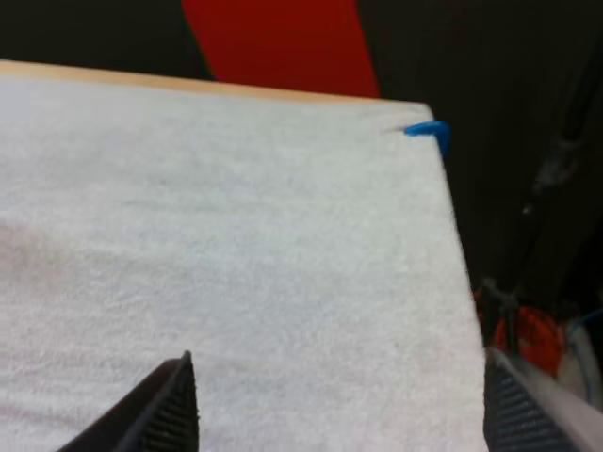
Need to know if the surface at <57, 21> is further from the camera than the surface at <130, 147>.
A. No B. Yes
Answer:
B
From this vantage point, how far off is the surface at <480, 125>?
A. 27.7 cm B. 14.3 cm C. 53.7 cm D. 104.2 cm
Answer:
D
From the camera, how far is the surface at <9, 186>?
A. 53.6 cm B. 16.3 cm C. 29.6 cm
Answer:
A
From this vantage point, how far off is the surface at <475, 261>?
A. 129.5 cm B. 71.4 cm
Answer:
A
